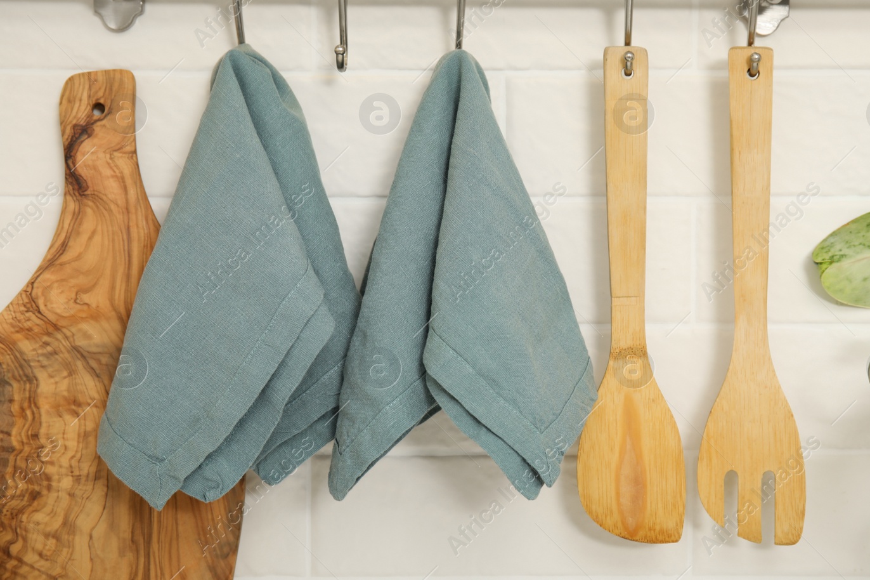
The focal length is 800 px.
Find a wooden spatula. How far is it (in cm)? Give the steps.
Position in the image: (630, 387)
Edges: (622, 46), (634, 537)
Apparent span = √((634 - 622)² + (537 - 46)²) = 491 px
True span ≈ 30.9 cm
Distance = focal length · true span / apparent span = 800 · 30.9 / 491 = 50.3 cm
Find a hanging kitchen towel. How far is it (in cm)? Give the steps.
Position in the image: (236, 305)
Edges: (196, 496), (277, 73)
Apparent span = √((277 - 196)² + (496 - 73)²) = 431 px
True span ≈ 24.2 cm
Distance = focal length · true span / apparent span = 800 · 24.2 / 431 = 44.9 cm
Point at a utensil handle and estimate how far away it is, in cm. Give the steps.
Position in the image: (627, 186)
Edges: (625, 46), (627, 344)
Apparent span = √((627 - 625)² + (344 - 46)²) = 298 px
True span ≈ 18.4 cm
Distance = focal length · true span / apparent span = 800 · 18.4 / 298 = 49.4 cm
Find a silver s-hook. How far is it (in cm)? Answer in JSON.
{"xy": [342, 13], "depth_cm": 49.2}
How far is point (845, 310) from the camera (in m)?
0.534
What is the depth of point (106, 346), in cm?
50.5
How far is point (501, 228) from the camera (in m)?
0.461
